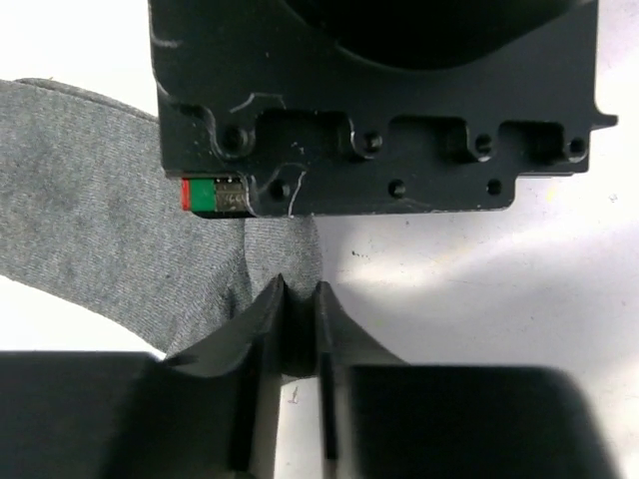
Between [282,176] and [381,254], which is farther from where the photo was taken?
[381,254]

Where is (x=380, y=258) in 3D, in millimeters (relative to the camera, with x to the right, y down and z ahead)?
(25, 7, 159)

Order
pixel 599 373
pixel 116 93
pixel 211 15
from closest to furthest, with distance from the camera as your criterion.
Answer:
pixel 211 15
pixel 599 373
pixel 116 93

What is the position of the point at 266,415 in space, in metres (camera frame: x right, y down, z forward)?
(-0.012, 0.040, 0.089)

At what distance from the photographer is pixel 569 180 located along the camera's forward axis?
15.2cm

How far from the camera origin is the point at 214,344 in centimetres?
8.5

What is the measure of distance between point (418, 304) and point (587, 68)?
104mm

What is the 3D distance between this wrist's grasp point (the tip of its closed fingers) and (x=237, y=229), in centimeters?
3.8

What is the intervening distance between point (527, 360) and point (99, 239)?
7.30 inches

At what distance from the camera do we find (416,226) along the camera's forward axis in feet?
0.517

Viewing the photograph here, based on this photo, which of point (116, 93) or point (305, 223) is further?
point (116, 93)

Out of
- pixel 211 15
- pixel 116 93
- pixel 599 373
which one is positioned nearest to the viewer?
pixel 211 15

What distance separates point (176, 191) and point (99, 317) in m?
0.065

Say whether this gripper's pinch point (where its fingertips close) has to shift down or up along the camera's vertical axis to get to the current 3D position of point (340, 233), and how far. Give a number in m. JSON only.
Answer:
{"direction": "up", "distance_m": 0.021}

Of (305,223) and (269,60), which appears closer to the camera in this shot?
(269,60)

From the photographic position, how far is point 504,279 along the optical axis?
0.153 metres

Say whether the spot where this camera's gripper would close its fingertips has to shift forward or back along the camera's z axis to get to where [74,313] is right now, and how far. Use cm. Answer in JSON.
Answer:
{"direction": "forward", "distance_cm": 2.2}

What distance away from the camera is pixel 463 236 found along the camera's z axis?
0.156m

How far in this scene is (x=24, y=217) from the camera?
17.7 cm

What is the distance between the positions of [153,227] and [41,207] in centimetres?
5.5

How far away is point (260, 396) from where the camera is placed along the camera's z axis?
79mm

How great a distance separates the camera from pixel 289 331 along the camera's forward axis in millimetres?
144

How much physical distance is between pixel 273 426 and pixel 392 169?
7.6cm

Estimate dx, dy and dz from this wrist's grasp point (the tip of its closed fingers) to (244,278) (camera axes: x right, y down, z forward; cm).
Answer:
(-2.4, -0.3, 1.2)

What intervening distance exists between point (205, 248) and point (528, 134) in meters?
0.130

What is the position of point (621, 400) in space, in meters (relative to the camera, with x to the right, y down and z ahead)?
(0.114, 0.060, 0.145)

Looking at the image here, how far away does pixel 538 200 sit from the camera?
0.502 feet
